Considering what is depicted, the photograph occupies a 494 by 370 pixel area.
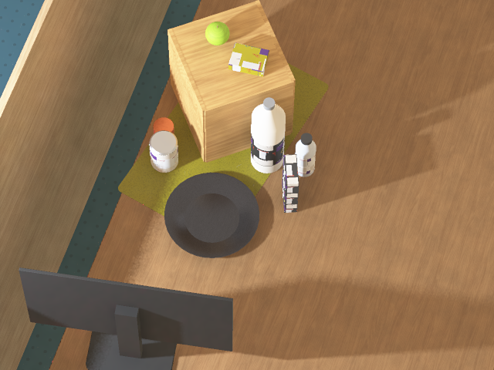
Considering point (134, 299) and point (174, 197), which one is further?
point (174, 197)

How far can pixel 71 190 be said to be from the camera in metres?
6.21

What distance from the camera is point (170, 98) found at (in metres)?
5.65

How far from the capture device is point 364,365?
530.5cm

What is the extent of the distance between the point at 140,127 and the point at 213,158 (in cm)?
107.0

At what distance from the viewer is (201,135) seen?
5.46 metres

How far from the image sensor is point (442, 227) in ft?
17.98

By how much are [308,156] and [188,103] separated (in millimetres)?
346

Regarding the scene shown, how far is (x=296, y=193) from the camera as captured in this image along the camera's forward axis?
17.702ft

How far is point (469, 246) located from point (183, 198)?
0.77 metres

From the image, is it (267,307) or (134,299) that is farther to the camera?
(267,307)

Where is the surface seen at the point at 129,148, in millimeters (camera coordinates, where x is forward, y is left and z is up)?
(6555, 371, 116)

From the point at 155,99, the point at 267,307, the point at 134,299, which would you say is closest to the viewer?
the point at 134,299

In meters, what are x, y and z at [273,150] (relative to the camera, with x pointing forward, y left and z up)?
(5.437, -0.070, 0.090)

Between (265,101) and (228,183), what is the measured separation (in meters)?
0.32

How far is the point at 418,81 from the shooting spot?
18.632 feet

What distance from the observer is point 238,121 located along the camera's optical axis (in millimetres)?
5423
